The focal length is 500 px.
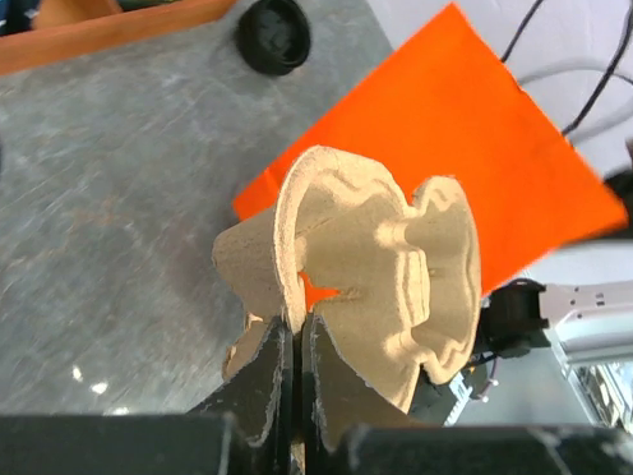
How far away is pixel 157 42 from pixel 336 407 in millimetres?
553

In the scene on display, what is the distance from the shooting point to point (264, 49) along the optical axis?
0.598 meters

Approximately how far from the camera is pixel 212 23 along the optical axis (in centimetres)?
61.0

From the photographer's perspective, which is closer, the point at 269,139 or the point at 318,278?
the point at 318,278

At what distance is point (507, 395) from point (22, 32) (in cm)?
78.9

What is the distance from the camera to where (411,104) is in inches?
14.81

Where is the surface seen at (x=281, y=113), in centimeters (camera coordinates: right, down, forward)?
(-4.5, -15.8, 64.3)

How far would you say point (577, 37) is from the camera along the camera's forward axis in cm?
76.4

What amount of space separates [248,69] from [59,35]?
0.815 feet

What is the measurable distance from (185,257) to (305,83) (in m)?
0.329

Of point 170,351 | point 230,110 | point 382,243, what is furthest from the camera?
point 230,110

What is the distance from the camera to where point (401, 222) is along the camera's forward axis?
0.664 feet

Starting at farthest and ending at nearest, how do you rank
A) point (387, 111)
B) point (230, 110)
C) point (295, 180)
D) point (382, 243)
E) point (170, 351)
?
1. point (230, 110)
2. point (170, 351)
3. point (387, 111)
4. point (382, 243)
5. point (295, 180)

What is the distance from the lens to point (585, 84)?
0.784m

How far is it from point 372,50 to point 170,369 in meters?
0.623

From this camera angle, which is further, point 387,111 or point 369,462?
point 387,111

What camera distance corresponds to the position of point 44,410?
36.6 centimetres

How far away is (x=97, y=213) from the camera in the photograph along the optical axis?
1.449ft

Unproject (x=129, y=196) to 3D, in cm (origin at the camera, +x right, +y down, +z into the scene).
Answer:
(-17.6, -3.9, 46.7)

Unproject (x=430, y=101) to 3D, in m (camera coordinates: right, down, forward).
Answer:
(0.083, -0.098, 0.370)

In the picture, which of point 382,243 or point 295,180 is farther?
point 382,243

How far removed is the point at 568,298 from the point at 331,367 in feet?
1.992

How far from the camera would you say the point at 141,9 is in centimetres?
49.2
